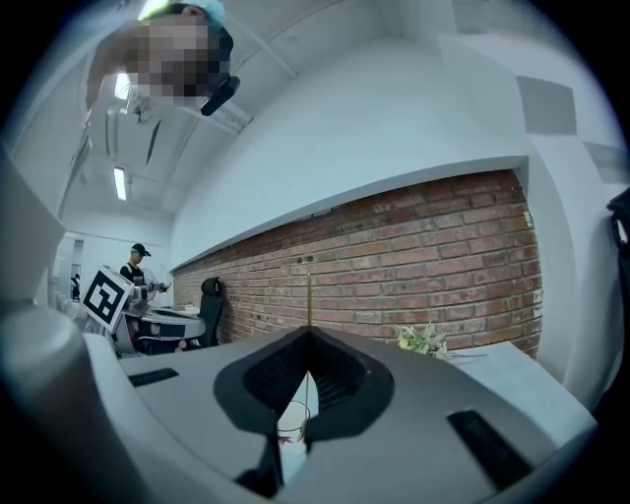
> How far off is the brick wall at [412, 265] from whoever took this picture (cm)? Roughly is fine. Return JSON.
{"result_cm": 52}
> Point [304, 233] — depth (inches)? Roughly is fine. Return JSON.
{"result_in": 32}
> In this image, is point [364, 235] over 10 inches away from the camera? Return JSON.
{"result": true}
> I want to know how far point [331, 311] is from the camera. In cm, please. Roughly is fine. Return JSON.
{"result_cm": 68}
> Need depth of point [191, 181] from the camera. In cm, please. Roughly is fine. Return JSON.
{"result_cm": 232}
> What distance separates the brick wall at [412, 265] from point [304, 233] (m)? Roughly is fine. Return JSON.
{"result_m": 0.56}
